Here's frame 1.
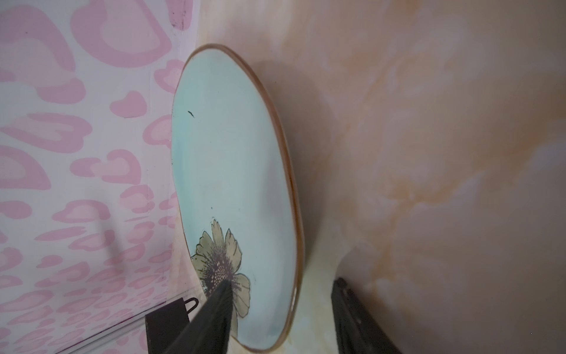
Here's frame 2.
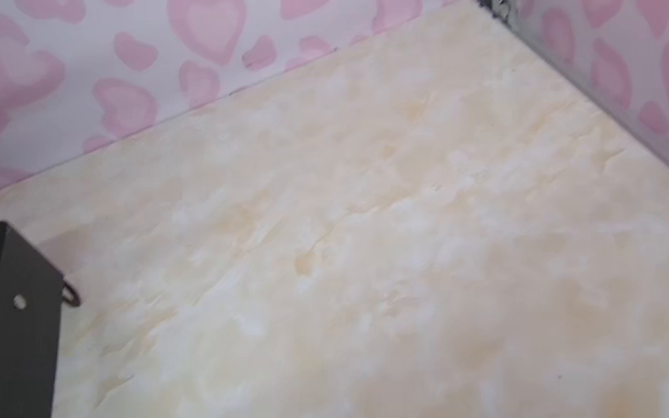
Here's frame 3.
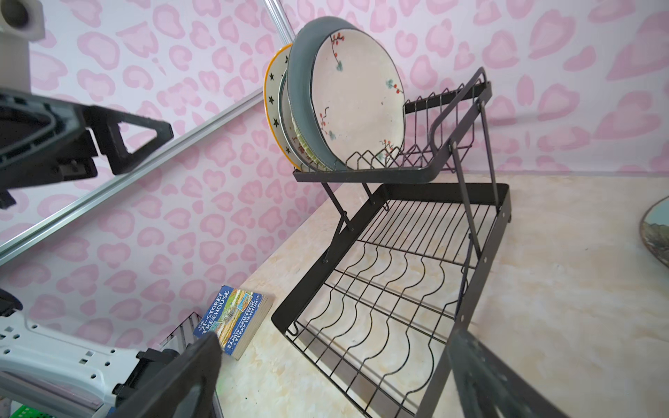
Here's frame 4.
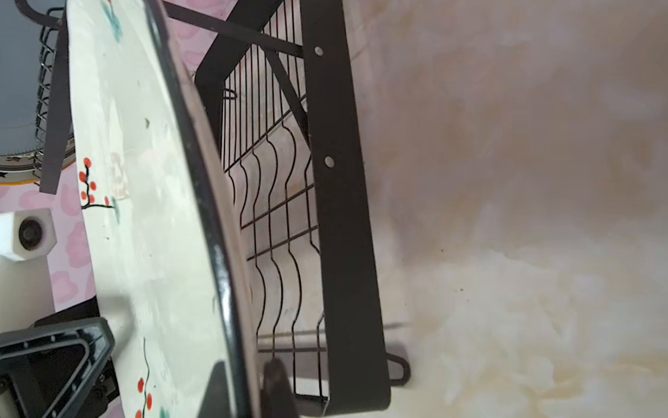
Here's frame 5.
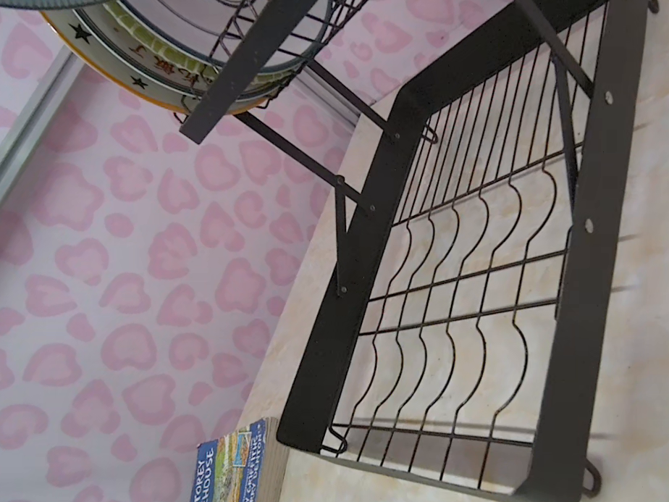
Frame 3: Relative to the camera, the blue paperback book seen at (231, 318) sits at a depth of 56.7 centimeters.
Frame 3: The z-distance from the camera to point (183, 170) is 66.6 centimeters.
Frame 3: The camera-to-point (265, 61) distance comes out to 75.4 centimeters.
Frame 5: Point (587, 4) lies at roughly 42.6 centimeters from the camera.
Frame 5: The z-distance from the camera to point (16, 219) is 74.0 centimeters.
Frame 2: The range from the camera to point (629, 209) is 27.5 centimeters.
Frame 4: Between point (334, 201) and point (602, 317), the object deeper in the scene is point (334, 201).
